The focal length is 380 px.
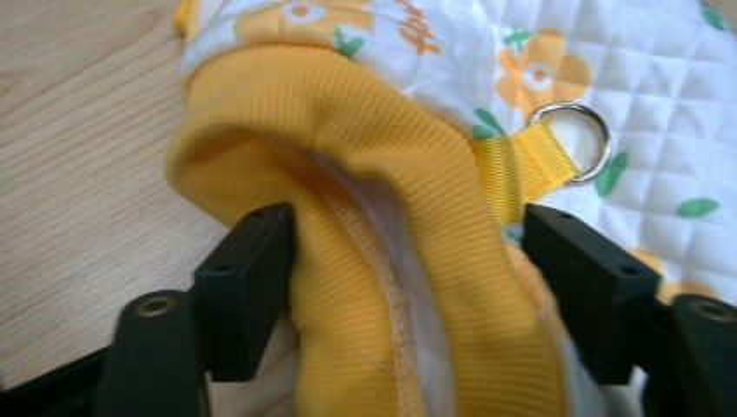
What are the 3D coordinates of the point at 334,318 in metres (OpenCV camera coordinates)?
(-0.008, 0.024, 0.083)

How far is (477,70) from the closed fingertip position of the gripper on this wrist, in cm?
5.6

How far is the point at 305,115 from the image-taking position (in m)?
0.071

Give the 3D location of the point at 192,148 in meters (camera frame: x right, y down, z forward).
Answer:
(-0.037, -0.012, 0.078)

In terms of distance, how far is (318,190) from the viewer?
85 mm

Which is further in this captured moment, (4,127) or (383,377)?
(4,127)

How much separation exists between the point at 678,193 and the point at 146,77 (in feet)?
0.528

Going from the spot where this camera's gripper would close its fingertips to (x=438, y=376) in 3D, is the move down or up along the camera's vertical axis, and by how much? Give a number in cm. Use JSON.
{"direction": "down", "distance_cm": 3.0}

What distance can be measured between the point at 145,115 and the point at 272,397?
9.3 cm

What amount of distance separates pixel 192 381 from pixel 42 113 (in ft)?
0.387

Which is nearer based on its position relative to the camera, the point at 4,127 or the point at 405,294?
the point at 405,294

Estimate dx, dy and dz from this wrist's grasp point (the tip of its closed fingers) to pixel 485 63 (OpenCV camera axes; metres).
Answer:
(0.028, -0.054, 0.006)

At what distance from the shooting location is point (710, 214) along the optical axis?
0.094m

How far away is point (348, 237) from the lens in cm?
8.4

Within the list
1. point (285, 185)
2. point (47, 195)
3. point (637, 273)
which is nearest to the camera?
point (637, 273)

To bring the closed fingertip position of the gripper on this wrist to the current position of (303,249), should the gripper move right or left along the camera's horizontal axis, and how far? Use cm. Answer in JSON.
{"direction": "left", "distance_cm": 2.4}

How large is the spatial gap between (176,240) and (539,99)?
0.383 ft

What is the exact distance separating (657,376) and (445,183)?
45 mm

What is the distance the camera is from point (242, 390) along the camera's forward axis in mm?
94

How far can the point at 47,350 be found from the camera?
0.094 metres

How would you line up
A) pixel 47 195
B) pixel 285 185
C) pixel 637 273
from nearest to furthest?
1. pixel 637 273
2. pixel 285 185
3. pixel 47 195

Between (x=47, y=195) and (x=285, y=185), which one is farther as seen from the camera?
(x=47, y=195)

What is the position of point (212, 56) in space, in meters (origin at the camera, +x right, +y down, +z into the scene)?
(-0.034, -0.033, 0.082)

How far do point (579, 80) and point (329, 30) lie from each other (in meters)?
0.081

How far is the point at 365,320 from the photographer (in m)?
0.082

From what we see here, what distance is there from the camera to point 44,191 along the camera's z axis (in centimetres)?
10.8

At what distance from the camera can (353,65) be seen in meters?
0.078
